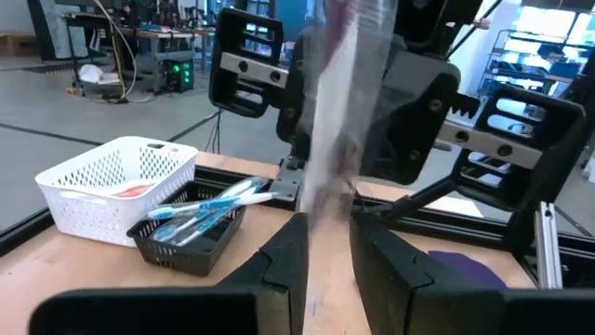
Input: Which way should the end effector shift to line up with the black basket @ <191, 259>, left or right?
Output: The answer is left.
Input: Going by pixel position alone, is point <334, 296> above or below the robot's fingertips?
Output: In the camera image, point <334, 296> is below the robot's fingertips.
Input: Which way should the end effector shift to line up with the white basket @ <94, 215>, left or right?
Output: The answer is left.
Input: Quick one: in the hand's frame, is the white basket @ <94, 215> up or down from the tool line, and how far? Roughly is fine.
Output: Shift 13 cm down.
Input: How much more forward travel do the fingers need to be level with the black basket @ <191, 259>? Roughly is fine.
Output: 21 cm ahead.
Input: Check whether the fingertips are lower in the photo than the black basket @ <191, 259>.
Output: No.
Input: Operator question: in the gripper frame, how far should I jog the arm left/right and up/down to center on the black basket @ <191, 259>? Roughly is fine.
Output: Move the gripper 14 cm left and 17 cm down.
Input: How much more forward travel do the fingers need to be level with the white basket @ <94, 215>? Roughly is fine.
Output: Still 24 cm.
